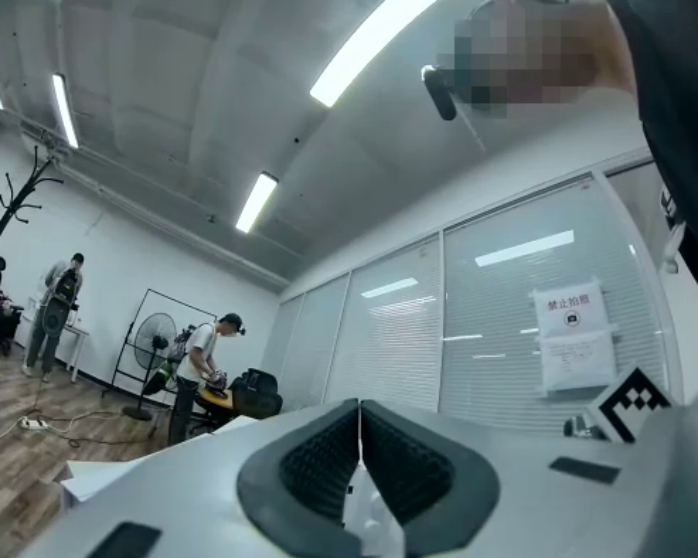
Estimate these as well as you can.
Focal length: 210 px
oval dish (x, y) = Not visible.
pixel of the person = (194, 377)
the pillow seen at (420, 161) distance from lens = No pillow in view.
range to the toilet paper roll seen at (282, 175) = Toilet paper roll not found.
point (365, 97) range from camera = 1.88 m.
